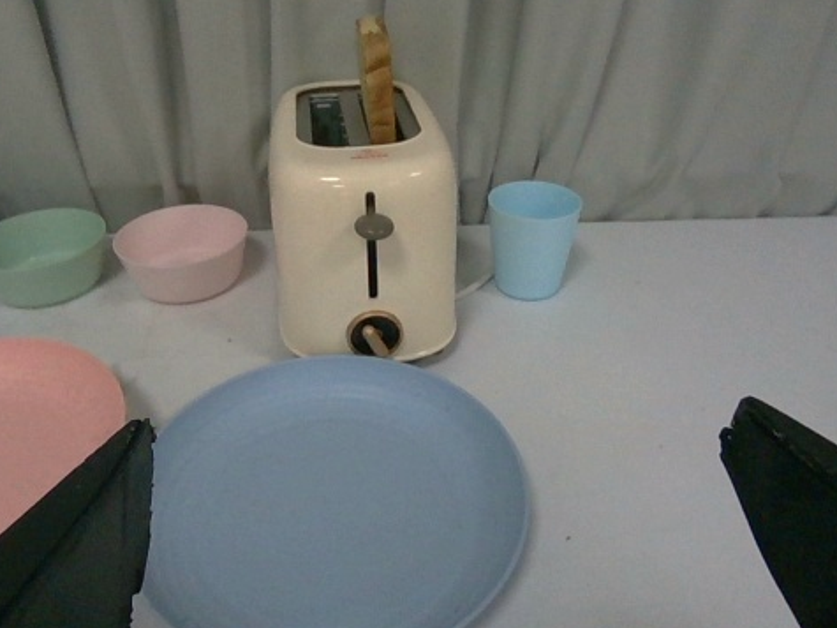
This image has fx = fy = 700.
Measured from the fingertips, the blue plate at [340, 508] is 33 centimetres away.
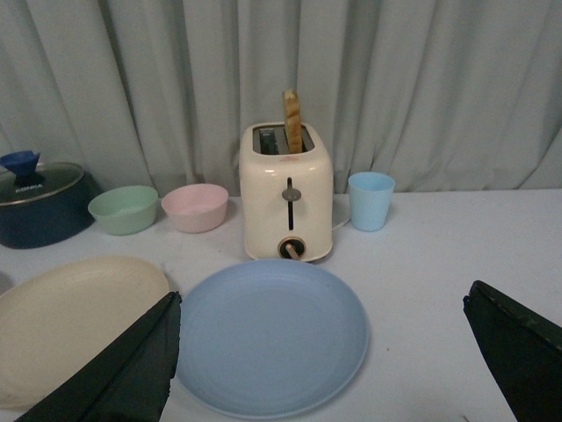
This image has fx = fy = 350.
Measured from the fingertips, the blue plate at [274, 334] is 33 centimetres away.
